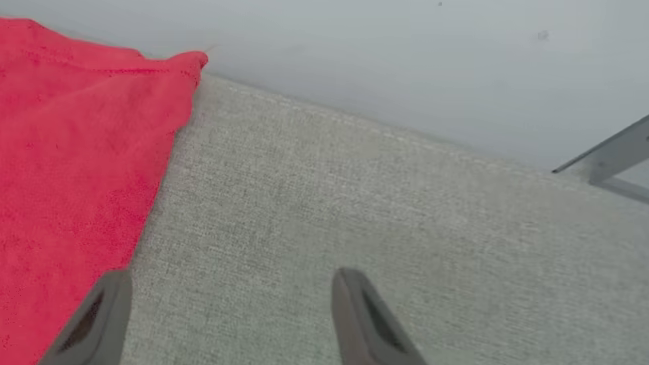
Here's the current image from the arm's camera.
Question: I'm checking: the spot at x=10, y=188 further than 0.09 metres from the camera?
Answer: Yep

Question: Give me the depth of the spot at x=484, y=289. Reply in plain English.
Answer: That's 0.237 metres.

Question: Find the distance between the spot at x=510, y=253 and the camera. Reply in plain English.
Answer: About 0.249 metres from the camera.

